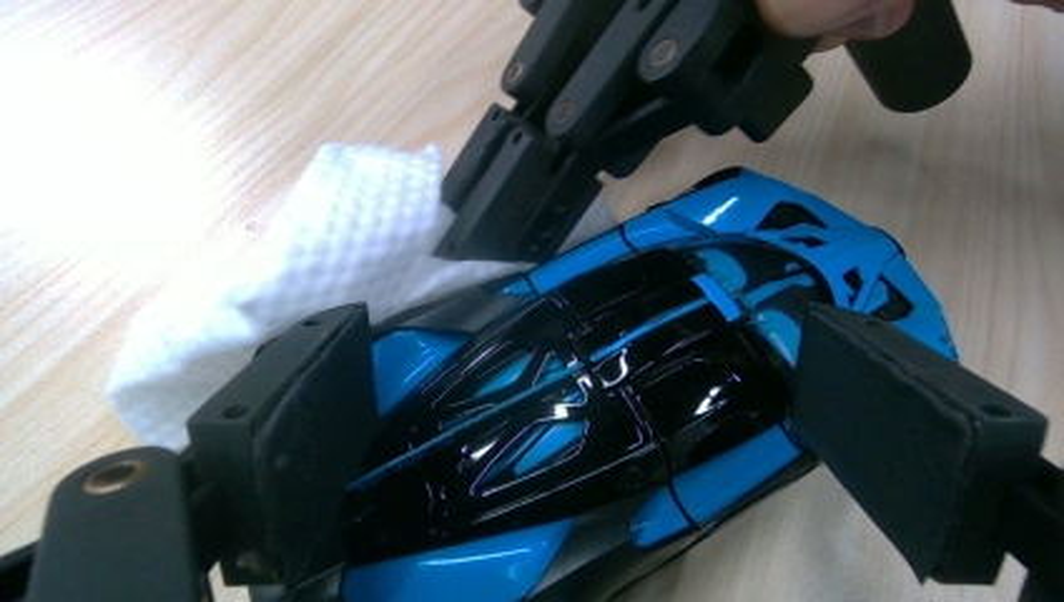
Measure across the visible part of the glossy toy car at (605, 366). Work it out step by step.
Real span ≈ 6.2 cm
Edge pixels: (557, 258), (685, 547)
Span in the image = √((685 - 557)² + (547 - 258)²) = 316 px
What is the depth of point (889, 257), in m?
0.128
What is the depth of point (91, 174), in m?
0.171
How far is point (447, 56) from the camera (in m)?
0.204
